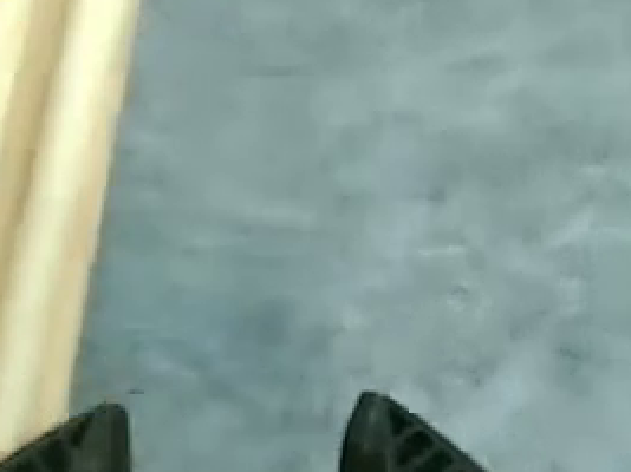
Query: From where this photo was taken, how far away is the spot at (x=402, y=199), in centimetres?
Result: 13.5 cm
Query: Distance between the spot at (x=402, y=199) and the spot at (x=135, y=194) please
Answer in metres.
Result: 0.034 m
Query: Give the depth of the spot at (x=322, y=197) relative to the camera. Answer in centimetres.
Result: 13.2 cm
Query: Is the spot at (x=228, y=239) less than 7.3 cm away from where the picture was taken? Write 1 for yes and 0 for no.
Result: 0
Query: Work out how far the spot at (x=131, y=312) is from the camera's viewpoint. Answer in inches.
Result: 5.0 in
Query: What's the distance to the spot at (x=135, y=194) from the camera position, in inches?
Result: 5.0 in
